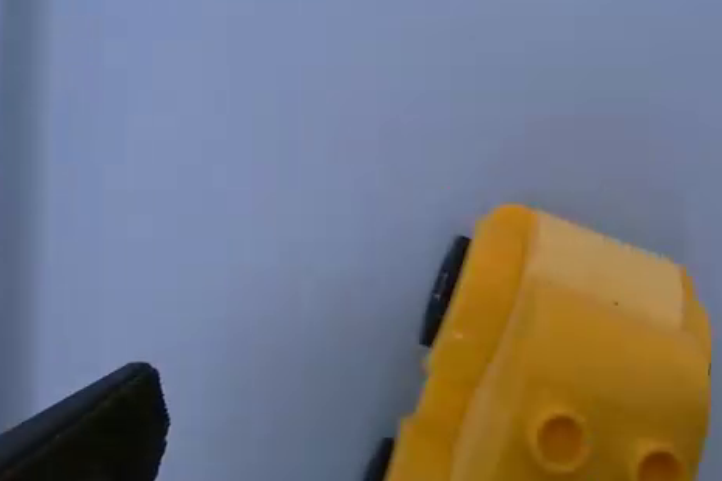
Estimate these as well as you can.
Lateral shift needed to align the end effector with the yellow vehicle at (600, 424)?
right by 22 millimeters
